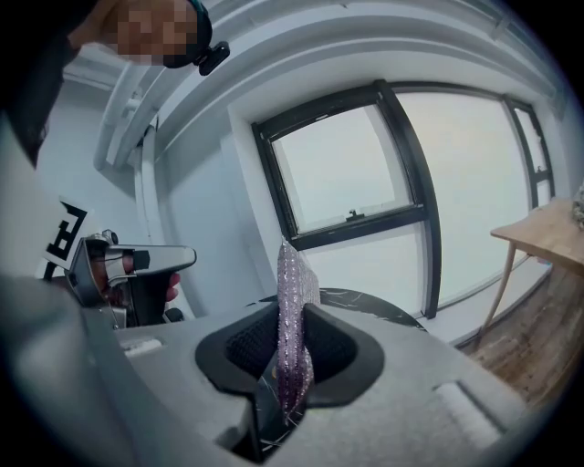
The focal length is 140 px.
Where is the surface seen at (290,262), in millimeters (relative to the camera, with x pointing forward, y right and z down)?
(110, -3, 24)

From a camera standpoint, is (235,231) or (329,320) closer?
(329,320)

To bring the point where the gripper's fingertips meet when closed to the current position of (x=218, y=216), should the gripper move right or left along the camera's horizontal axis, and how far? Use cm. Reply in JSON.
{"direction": "left", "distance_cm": 41.1}

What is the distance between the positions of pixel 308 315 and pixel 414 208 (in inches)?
36.38

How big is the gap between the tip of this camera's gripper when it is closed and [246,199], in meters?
0.596

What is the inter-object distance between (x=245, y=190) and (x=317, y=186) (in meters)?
0.473

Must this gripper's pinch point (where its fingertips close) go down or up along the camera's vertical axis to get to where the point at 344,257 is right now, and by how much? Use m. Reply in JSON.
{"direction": "down", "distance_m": 0.113}

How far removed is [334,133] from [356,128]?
15.1cm

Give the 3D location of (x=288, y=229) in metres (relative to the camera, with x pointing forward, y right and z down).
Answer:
(0.880, -0.032, -0.025)

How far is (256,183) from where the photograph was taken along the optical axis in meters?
0.713

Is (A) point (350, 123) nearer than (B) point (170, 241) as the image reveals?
Yes

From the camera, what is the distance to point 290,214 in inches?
35.06

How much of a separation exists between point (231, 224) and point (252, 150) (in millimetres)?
479

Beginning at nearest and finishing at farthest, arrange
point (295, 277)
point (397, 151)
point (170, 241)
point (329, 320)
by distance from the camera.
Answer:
point (329, 320)
point (295, 277)
point (397, 151)
point (170, 241)

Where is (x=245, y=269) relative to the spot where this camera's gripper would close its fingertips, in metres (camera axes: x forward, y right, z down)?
(0.599, -0.251, 0.144)

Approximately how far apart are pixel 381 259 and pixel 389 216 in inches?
11.58

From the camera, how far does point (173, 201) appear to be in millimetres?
818

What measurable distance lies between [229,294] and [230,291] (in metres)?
0.028

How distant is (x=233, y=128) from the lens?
58.7cm

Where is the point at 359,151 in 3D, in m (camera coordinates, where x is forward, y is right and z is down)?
(0.750, 0.422, -0.519)

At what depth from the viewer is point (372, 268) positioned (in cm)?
84.9

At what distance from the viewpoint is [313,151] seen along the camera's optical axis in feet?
2.719

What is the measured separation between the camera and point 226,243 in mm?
716

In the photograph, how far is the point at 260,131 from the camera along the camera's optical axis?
818mm

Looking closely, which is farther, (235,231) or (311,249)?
(311,249)

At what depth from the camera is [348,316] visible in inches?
2.96

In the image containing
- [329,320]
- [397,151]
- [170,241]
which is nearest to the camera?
[329,320]
